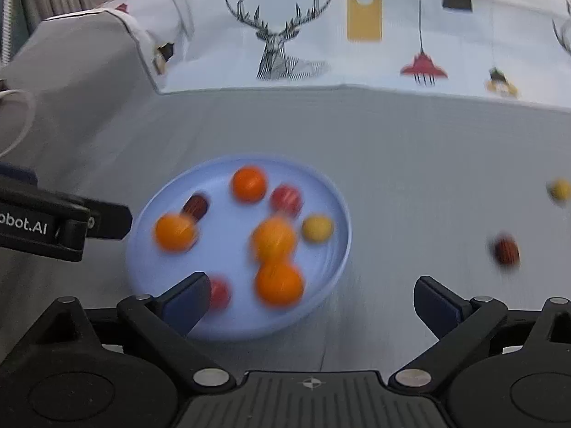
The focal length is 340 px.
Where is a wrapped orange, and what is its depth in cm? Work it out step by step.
Position in the image: (274, 241)
Endpoints: (250, 243), (295, 234)
Span in pixels = sqrt((295 - 250)^2 + (243 - 234)^2) = 46 px
Physical span ≈ 3.8 cm
Distance from the camera = focal length * physical span / span in pixels = 340 * 3.8 / 46 = 28.1 cm
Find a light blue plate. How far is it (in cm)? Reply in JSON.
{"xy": [339, 221], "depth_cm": 29.8}
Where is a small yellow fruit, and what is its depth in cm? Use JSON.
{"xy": [560, 191], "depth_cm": 32.0}
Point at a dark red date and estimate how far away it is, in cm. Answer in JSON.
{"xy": [505, 250], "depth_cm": 27.3}
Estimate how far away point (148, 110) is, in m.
0.490
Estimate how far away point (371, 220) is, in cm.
32.4
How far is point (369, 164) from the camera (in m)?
0.379
